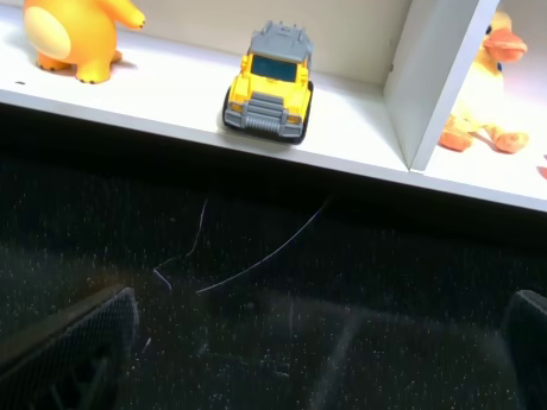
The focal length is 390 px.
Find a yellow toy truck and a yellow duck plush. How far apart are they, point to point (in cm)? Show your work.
Yellow toy truck: pixel (266, 102), depth ≈ 26.0 cm
Yellow duck plush: pixel (476, 114), depth ≈ 35.6 cm
Difference across the image ≈ 18.7 cm
Depth difference = 35.6 - 26.0 = 9.6 cm
Straight-line distance = sqrt(difference across the image^2 + depth difference^2) = sqrt(18.7^2 + 9.6^2) = 21.0 cm
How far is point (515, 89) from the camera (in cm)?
41.5
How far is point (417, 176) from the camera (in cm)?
29.6
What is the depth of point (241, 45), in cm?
44.0
